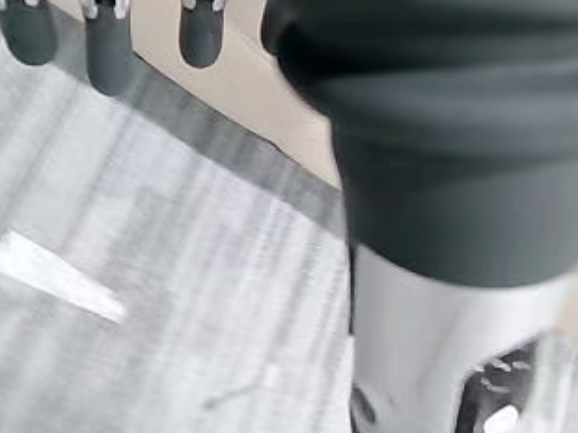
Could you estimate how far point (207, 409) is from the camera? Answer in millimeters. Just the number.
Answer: 671
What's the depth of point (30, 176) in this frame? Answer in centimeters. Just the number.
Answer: 55.3
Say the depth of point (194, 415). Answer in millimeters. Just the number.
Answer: 660
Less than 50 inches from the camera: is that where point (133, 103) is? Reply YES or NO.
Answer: YES.
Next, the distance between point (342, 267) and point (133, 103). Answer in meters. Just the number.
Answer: 0.372
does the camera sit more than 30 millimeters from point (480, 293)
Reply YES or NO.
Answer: YES.
